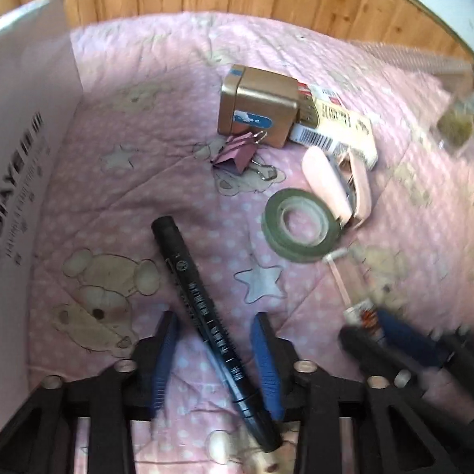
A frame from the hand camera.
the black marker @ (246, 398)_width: 0.012 m.
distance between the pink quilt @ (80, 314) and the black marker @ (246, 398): 0.096 m.
